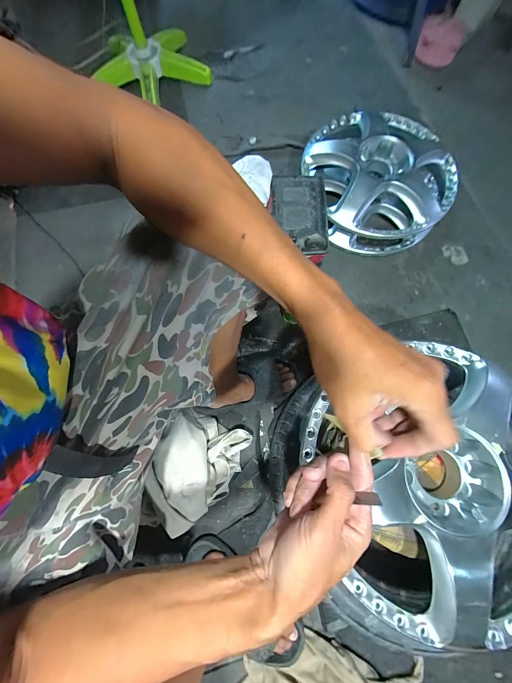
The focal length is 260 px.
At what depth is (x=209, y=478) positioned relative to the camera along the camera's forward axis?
568 mm

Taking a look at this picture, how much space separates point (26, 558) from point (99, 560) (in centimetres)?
7.9

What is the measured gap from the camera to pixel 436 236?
784 millimetres

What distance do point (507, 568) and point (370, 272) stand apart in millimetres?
694

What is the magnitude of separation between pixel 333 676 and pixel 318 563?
584 mm

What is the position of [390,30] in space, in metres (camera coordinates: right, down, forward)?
(0.564, -1.302, 1.073)

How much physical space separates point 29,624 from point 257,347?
575mm

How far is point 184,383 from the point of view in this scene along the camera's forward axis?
0.339 m

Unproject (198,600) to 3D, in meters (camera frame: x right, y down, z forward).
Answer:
(-0.050, 0.223, 0.221)

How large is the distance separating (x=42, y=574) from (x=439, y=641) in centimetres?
50.9

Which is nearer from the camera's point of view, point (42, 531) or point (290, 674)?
point (42, 531)

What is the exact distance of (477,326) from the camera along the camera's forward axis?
2.323ft

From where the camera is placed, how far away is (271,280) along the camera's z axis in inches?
7.65

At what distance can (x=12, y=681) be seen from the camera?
20.2 cm

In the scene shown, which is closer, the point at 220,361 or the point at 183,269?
the point at 183,269

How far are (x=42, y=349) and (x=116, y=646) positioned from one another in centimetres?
24.8

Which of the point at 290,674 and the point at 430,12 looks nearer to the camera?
the point at 290,674

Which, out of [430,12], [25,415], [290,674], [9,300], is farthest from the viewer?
[430,12]

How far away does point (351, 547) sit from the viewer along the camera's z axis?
0.692ft

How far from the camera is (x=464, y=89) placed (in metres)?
0.932

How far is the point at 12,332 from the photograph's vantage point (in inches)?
7.05

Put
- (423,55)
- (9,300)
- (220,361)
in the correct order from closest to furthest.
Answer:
(9,300) → (220,361) → (423,55)

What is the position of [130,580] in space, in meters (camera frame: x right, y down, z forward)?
(-0.120, 0.228, 0.244)
